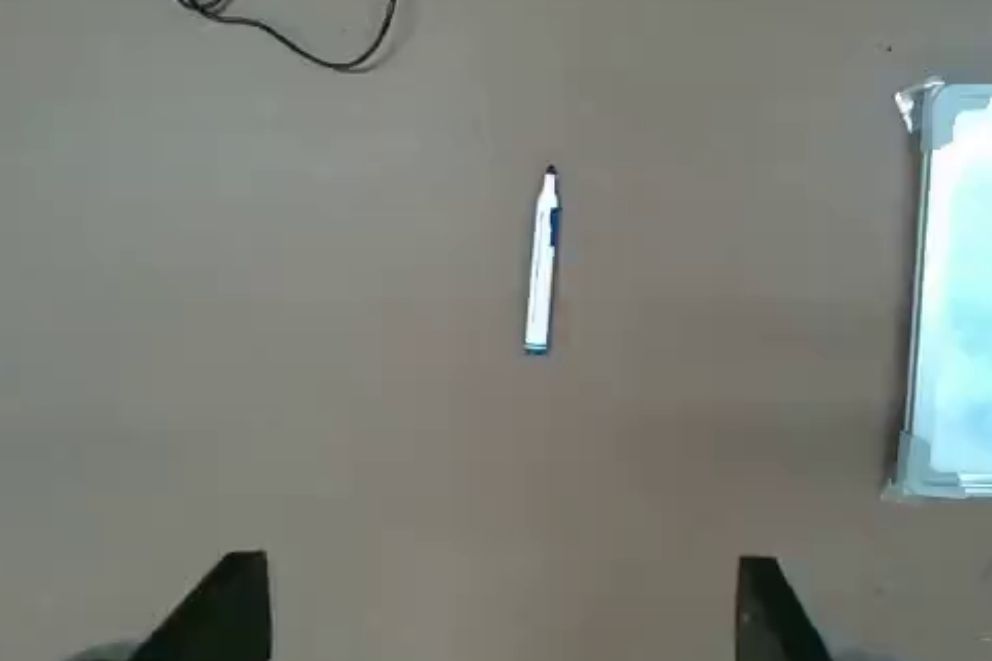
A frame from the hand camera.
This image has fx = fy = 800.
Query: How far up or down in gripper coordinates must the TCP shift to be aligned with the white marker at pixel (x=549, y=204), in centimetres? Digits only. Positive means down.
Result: -7.2
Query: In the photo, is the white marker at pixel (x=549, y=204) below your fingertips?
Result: no
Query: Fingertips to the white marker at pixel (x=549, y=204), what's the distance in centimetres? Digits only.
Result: 43.8
